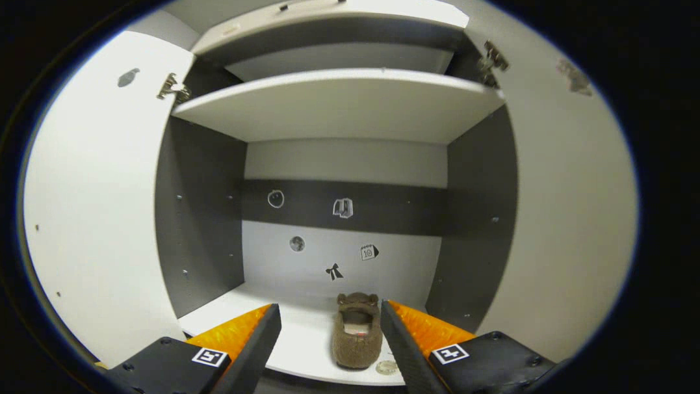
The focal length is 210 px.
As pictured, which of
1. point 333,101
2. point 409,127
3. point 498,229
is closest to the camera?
point 498,229

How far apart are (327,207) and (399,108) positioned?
0.29m

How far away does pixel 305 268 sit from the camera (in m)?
0.47

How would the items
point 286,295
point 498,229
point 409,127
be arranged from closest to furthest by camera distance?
point 498,229 → point 409,127 → point 286,295

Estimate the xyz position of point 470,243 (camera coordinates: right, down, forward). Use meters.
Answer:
(0.198, 0.079, 0.285)

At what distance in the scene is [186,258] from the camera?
0.931 ft

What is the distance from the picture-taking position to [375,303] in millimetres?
344

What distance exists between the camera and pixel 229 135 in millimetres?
418

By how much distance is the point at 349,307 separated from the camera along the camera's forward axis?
1.043 ft

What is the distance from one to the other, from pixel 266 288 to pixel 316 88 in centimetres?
52.9

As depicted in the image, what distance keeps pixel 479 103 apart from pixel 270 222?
1.679ft

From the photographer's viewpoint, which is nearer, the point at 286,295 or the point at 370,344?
the point at 370,344

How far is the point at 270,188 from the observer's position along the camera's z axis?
48.3 cm

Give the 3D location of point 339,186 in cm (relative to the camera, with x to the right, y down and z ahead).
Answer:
(-2.3, -2.6, 46.5)

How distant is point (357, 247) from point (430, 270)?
18.9 centimetres

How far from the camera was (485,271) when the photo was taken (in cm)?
21.6

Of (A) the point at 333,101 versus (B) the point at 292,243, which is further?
(B) the point at 292,243

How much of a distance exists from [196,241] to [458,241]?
0.51m

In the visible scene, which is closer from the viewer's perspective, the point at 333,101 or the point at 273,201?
the point at 333,101

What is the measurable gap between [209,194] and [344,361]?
1.439 feet

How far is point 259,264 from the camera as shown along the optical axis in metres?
0.48

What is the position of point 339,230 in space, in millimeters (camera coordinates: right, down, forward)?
(-23, 86, 460)

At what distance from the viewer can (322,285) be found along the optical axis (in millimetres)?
458
